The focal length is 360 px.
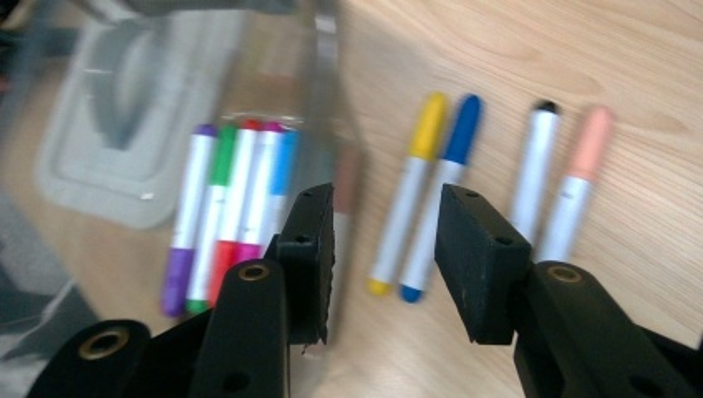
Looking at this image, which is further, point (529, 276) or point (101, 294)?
point (101, 294)

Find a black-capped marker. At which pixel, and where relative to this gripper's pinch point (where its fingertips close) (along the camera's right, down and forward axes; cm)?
(536, 166), offset (10.0, -2.5, 9.8)

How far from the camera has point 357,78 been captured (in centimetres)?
26.7

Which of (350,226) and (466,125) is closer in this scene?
(466,125)

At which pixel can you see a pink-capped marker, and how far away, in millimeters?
(582, 174), 205 millimeters

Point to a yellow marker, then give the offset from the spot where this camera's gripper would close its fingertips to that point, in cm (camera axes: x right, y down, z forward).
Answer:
[410,199], offset (2.8, -0.6, 11.4)

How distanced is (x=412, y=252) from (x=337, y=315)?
66mm

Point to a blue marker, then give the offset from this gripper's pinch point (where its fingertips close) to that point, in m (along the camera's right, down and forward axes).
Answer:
(448,166), offset (0.051, -0.026, 0.110)

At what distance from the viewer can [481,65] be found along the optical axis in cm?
24.4

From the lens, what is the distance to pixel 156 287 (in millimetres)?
280

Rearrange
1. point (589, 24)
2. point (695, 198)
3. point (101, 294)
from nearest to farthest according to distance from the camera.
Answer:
point (695, 198)
point (589, 24)
point (101, 294)

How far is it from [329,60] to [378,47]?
15.4 centimetres

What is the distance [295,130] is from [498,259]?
220mm

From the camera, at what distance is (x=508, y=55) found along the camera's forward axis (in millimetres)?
240

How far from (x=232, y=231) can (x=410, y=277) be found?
124 mm

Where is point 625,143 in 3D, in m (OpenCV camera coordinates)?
(0.163, -0.033, 0.212)

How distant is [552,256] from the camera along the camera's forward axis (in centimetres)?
19.9

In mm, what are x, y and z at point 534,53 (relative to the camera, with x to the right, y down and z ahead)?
(121, -95, 236)

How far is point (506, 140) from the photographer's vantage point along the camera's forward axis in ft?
0.756

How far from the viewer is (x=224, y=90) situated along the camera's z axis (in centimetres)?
29.4

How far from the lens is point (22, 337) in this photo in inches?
12.19
